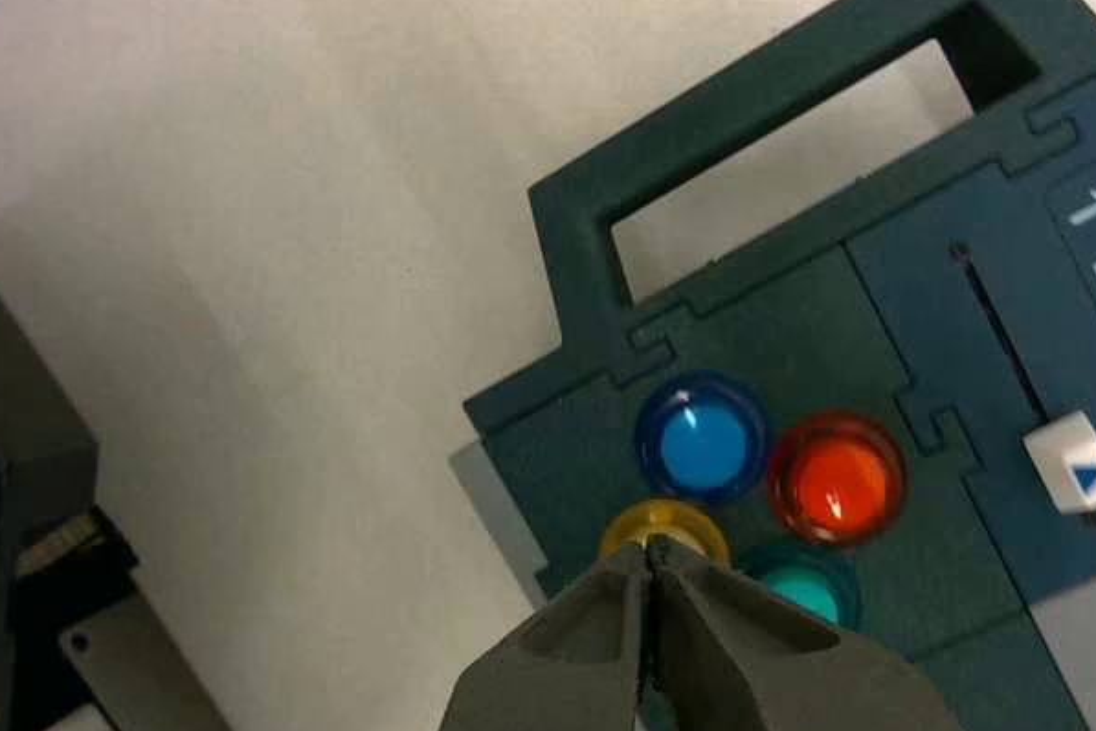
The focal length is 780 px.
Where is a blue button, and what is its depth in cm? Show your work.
Location: (704, 445)
Endpoints: (635, 429), (766, 445)
Size in pixels = √((766 − 635)² + (445 − 429)²) = 132 px
Real size ≈ 3.2 cm
Depth = focal length × real size / size in pixels = 780 × 3.2 / 132 = 18.9 cm
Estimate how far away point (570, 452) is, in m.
0.20
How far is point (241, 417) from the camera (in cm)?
30.2
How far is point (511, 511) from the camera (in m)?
0.21
